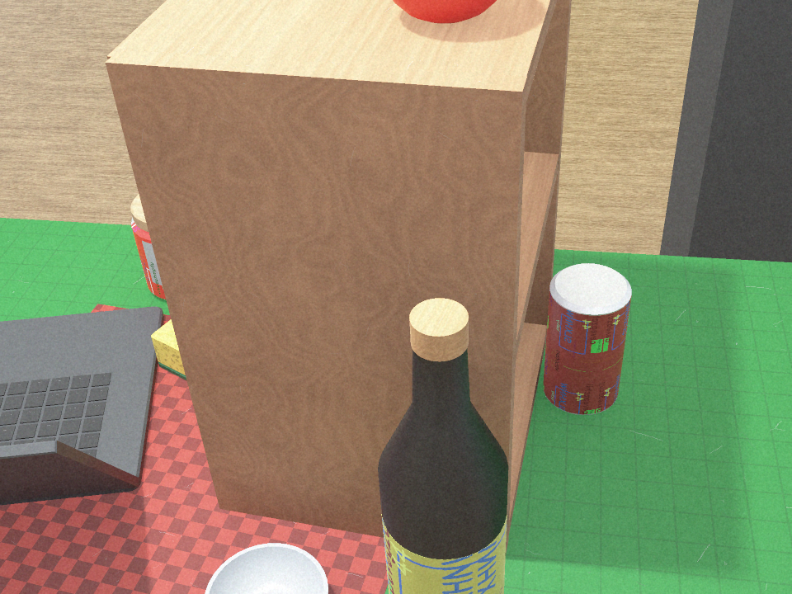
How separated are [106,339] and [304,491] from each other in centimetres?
30.5

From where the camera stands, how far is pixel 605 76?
336.1 centimetres

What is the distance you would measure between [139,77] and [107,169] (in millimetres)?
2627

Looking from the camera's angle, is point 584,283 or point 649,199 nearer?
point 584,283

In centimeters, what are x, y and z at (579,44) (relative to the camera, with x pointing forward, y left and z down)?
(356.5, -67.8, -93.0)

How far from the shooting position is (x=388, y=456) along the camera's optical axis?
55.0 centimetres

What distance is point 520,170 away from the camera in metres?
0.522

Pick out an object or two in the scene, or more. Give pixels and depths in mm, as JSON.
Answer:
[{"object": "bottle", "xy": [443, 471], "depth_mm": 525}]

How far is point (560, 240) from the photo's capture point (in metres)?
2.627

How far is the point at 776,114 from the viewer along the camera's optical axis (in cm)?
162.5

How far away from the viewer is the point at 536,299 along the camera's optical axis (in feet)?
2.932

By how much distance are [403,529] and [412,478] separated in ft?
0.128

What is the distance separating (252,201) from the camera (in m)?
0.573

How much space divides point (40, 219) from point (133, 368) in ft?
6.939

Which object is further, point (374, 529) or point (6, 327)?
point (6, 327)

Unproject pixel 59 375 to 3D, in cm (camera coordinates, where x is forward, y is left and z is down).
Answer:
(89.6, 31.2, 7.3)

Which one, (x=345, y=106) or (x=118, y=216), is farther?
(x=118, y=216)

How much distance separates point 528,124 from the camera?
2.568 ft
